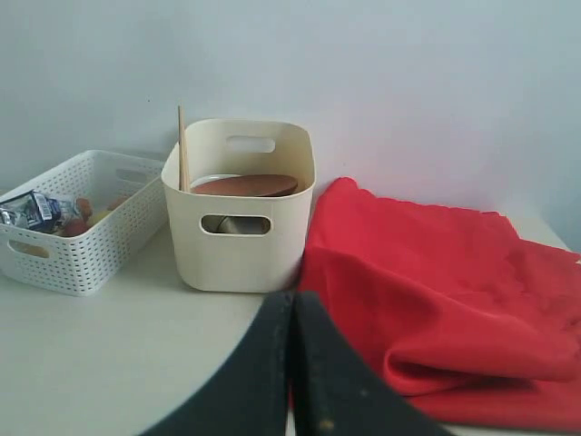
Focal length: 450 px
The depth of the surface at column 282, row 369 is 8.1 cm.
Looking through the camera, the light wooden chopstick located at column 182, row 144 is about 58.8 cm away.
The surface at column 457, row 294 sits 52.4 cm from the camera.
From where the picture was taken, the surface at column 248, row 245 is about 50.1 cm away.
The depth of the surface at column 82, row 177 is 67.9 cm.
The distance between the lens and the surface at column 425, row 83 is 63.6 cm.
The distance between the camera and the surface at column 415, row 64 comes out to 62.4 cm.
The real-world distance between the surface at column 29, row 272 and the light wooden chopstick located at column 182, row 144 is approximately 23.7 cm.
